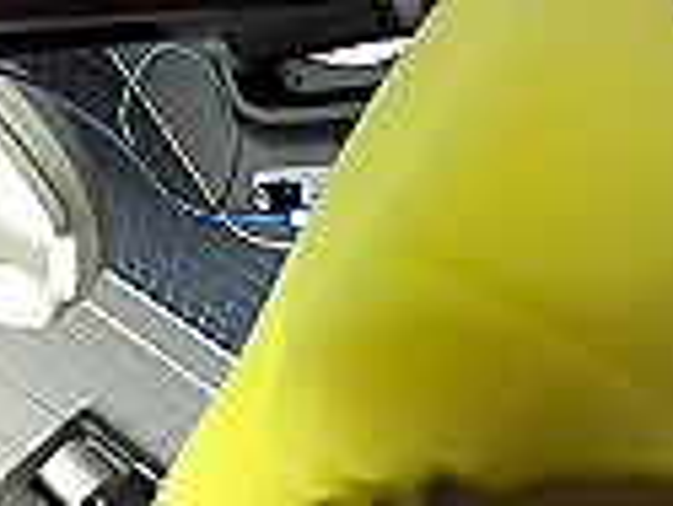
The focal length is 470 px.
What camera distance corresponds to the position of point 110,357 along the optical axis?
977 mm

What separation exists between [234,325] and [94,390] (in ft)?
1.039

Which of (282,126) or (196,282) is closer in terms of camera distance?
(282,126)

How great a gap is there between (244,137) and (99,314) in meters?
0.766

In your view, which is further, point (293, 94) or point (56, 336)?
point (56, 336)

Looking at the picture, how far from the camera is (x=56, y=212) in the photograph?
49.8 centimetres

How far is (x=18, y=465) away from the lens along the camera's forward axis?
0.783 meters

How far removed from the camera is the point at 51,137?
1.607 feet

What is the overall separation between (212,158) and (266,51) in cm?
16.1

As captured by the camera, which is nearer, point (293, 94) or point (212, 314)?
point (293, 94)

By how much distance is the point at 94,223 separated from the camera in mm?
537

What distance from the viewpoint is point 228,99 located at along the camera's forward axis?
460 mm

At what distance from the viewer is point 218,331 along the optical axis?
3.514 ft

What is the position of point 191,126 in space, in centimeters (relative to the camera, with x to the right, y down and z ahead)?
(-15.6, -13.5, 49.1)

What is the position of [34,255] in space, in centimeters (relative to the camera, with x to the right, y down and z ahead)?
(-40.0, 0.3, 58.9)

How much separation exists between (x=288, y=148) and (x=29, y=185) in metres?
0.282

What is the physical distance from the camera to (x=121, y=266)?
109.0 centimetres
